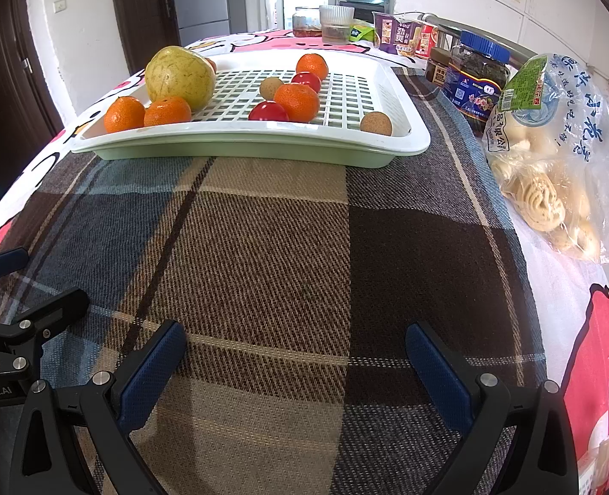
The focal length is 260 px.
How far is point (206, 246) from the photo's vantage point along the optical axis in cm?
13.8

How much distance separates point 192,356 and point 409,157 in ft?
0.672

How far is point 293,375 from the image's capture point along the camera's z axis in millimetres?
100

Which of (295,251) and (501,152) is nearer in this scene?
(295,251)

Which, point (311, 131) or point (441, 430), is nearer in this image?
point (441, 430)

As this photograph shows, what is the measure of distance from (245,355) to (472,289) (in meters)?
0.124

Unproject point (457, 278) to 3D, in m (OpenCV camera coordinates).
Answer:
(0.086, 0.017, 0.130)

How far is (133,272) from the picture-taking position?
126mm

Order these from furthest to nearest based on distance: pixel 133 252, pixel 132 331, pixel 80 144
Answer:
pixel 80 144 → pixel 133 252 → pixel 132 331

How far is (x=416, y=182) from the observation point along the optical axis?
0.576ft

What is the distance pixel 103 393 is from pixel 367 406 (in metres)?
0.097

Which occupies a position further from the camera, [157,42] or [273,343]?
[157,42]

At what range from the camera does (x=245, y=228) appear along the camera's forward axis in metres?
0.146

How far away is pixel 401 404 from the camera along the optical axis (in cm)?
9.2

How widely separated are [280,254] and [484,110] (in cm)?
28.4

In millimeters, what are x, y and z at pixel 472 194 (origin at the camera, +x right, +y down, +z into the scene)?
(134, -42, 175)

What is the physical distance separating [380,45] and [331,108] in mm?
473

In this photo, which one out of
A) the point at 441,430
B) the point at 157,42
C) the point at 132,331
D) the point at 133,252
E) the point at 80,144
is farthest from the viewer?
the point at 157,42

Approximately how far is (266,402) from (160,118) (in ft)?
0.678

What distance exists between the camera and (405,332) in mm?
112

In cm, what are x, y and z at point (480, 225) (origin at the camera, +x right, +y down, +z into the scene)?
(12.4, -1.5, 15.5)

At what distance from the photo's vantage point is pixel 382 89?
0.244m

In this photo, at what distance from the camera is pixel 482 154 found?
19.4 centimetres
